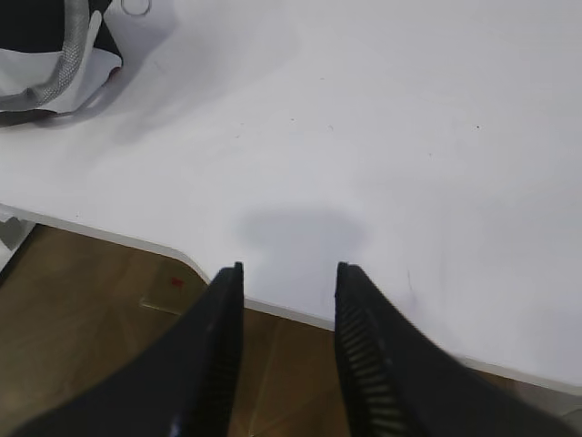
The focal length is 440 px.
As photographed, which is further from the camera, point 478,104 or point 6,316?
point 6,316

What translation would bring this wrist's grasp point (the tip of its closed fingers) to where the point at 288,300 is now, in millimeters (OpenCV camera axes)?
(-2, 50, 221)

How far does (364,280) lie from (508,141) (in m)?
0.419

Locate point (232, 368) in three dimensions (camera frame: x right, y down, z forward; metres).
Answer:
(-0.014, 0.037, 0.101)

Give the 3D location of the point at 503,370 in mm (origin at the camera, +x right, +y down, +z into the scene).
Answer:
(153, 123, 329)

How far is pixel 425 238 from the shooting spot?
385 mm

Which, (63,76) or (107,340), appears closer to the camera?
(63,76)

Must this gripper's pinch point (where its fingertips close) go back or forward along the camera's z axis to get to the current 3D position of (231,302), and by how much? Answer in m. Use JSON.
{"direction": "back", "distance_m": 0.025}

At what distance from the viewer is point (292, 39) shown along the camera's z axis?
54.2cm

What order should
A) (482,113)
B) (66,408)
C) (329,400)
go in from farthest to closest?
1. (329,400)
2. (482,113)
3. (66,408)

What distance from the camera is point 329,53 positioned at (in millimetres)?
530

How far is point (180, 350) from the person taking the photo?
7.8 centimetres

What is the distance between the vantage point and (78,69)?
0.365 m

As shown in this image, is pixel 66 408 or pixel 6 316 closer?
pixel 66 408

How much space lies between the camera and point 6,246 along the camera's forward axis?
1.178m

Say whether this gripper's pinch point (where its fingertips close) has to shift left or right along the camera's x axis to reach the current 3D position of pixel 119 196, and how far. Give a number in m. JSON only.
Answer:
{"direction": "left", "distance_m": 0.148}

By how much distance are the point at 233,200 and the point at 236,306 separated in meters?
0.294

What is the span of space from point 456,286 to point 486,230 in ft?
0.220

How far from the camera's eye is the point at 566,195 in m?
0.427

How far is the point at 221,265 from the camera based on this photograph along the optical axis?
0.355 meters

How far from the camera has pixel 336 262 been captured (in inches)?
14.35

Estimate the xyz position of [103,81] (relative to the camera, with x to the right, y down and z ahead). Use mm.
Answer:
(-193, -123, 458)

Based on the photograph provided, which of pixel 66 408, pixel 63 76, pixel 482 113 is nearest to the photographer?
pixel 66 408

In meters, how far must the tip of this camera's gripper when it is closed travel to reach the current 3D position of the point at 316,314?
0.225

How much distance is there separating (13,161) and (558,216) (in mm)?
492

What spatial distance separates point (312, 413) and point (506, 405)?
107.9cm

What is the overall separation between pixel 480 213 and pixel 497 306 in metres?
0.089
